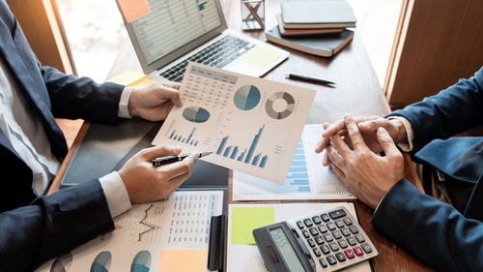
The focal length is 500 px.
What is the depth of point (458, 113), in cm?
115.4
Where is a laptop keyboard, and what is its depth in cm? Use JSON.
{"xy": [212, 56], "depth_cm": 136.9}
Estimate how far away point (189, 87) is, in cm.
113.4
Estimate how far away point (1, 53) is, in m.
1.091
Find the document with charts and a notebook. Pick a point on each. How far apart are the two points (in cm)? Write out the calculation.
Document with charts: at (238, 120), depth ≈ 106.8 cm
Notebook: at (312, 42), depth ≈ 140.7 cm
Gap across the image ≈ 31.3 cm
Depth gap = 140.7 − 106.8 = 33.9 cm
Straight-line distance = √(gap across the image² + depth gap²) = √(31.3² + 33.9²) = 46.1 cm
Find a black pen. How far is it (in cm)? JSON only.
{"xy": [174, 159], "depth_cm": 99.3}
